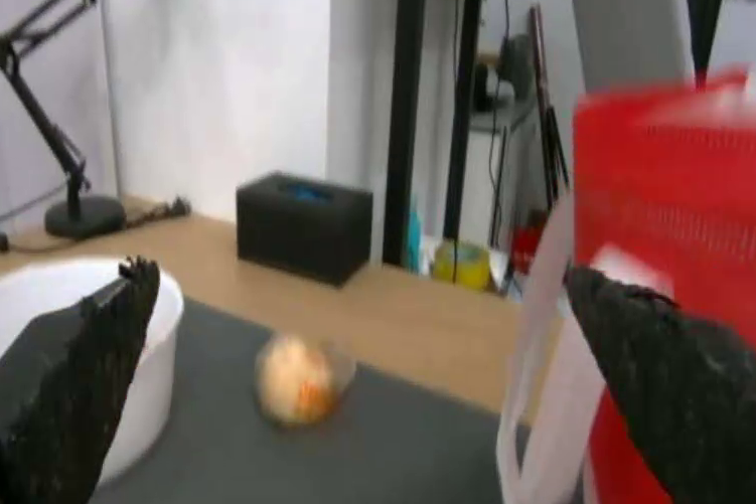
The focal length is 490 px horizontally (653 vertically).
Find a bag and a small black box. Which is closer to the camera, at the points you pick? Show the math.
Bag: at (688, 206), depth: about 15.5 cm
Small black box: at (305, 226), depth: about 77.4 cm
Comparison: 15.5 < 77.4
Answer: bag
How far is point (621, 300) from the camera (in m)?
0.105
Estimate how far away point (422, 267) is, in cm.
111.5
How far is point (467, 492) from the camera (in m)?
0.445
